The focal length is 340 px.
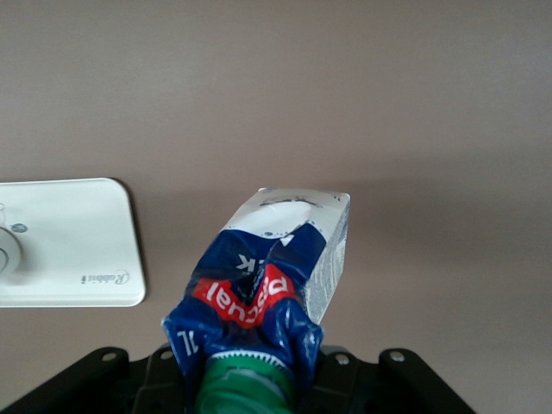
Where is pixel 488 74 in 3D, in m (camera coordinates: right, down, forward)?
(0.272, -0.173, 0.428)

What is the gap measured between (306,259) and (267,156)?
0.35 m

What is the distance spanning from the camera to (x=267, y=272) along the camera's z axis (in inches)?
4.93

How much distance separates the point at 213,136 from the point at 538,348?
61.1 cm

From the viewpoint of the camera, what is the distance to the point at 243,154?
19.00 inches

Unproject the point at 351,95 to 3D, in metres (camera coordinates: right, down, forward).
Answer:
(0.099, -0.152, 0.448)

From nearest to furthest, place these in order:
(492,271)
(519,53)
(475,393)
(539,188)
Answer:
(519,53), (539,188), (492,271), (475,393)

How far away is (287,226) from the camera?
0.17m

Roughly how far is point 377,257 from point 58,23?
0.56m

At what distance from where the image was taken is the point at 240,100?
18.18 inches

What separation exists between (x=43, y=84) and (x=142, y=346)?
0.45 m

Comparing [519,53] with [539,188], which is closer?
[519,53]

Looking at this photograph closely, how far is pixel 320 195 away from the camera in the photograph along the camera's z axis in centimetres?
25.8

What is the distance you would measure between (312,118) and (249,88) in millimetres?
96

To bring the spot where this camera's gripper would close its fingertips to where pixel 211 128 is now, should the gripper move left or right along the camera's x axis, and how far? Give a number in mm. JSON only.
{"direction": "left", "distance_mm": 84}

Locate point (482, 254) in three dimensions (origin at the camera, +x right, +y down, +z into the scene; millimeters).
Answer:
(306, 70, 496)

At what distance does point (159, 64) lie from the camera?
1.497 ft

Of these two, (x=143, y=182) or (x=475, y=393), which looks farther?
(x=475, y=393)

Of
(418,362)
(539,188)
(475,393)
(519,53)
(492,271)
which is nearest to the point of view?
(418,362)

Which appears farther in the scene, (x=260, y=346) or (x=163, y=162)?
(x=163, y=162)

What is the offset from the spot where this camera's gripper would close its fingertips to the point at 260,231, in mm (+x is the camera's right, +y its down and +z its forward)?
(2, -48, 1)

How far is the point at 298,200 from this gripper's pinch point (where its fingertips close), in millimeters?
87

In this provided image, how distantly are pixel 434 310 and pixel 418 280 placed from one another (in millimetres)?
60

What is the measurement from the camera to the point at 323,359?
0.361 ft

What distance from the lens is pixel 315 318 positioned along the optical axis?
0.489ft

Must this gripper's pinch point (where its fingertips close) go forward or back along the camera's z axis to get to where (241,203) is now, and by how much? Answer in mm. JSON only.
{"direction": "forward", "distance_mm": 340}

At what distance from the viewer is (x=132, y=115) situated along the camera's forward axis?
0.48 meters
